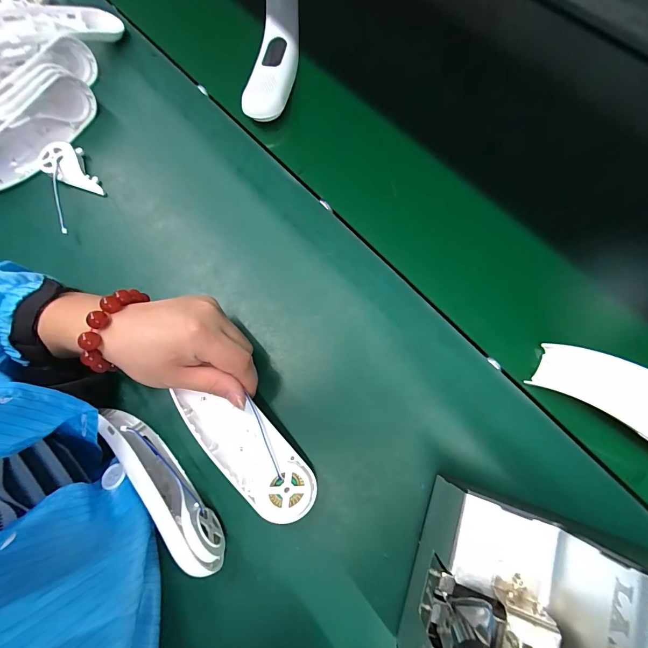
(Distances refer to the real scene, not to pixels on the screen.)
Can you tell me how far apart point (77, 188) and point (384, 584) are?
0.513 meters

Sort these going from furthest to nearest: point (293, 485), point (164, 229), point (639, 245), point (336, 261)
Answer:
point (639, 245), point (164, 229), point (336, 261), point (293, 485)

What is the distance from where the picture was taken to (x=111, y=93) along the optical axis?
1.407 ft

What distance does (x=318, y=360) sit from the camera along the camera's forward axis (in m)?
0.320

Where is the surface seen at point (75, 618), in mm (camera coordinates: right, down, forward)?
(-137, 163, 185)

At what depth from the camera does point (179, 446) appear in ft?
1.013

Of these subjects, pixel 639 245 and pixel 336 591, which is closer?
pixel 336 591

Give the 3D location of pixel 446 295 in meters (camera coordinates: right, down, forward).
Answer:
(0.172, -0.040, 0.471)

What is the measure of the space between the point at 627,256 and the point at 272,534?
28.77 inches

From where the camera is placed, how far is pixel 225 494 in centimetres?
29.4

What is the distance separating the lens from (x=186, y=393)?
0.922ft

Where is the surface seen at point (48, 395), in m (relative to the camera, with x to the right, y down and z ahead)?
(-0.175, 0.046, 0.213)

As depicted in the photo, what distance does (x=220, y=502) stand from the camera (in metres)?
0.292

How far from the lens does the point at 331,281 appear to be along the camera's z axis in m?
0.341

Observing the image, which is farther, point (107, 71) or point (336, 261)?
point (107, 71)

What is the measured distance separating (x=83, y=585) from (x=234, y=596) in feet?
0.406

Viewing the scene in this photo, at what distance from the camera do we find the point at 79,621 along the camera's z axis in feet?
0.609

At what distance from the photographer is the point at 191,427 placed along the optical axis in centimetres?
26.6

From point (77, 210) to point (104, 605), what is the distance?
1.280 feet

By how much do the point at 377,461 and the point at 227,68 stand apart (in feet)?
2.463

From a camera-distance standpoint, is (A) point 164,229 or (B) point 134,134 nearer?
(A) point 164,229

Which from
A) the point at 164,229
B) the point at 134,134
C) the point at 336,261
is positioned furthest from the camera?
the point at 134,134

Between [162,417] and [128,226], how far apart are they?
223mm
